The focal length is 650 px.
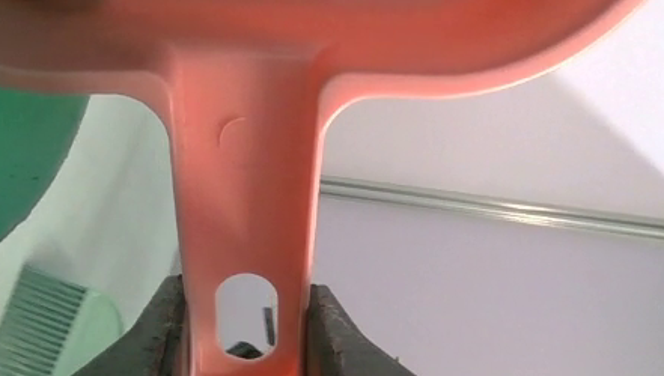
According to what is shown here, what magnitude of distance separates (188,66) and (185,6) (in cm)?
1.6

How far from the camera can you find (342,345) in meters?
0.106

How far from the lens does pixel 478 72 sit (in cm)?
10.8

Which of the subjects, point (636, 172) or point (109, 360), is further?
point (636, 172)

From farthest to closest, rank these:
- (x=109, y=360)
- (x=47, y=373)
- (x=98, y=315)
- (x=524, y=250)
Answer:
(x=524, y=250)
(x=98, y=315)
(x=47, y=373)
(x=109, y=360)

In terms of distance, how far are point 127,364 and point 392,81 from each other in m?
0.061

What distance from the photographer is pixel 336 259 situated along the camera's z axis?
1128mm

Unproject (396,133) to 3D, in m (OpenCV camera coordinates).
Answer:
(0.100, -0.087, 1.067)

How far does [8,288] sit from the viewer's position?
0.556 m

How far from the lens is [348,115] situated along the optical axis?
1.047 metres

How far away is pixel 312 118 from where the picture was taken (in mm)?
112

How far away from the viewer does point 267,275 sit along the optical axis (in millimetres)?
126

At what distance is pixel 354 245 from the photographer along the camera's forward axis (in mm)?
1143

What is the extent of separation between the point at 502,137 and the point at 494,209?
7.03 inches

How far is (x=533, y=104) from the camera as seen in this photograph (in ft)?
3.257

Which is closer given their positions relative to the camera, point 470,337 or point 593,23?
point 593,23

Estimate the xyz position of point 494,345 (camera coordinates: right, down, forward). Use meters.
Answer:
(0.255, 0.252, 1.048)

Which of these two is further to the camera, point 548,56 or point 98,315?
point 98,315

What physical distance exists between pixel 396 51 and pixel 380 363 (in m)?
0.052

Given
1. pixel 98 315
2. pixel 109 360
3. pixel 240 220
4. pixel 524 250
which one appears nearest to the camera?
pixel 109 360

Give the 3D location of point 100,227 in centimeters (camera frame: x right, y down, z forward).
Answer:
(-27.8, 4.8, 74.8)

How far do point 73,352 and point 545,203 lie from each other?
86.6 cm

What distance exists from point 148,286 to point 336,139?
0.393 metres
